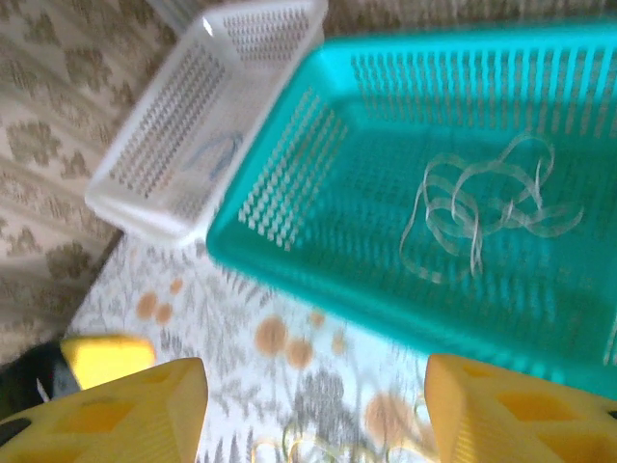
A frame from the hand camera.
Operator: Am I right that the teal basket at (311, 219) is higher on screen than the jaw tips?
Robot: yes
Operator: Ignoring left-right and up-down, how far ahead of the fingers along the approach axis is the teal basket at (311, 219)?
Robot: roughly 13.0 in
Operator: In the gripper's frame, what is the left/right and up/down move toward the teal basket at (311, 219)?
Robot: right by 0.1 in, then down by 3.9 in
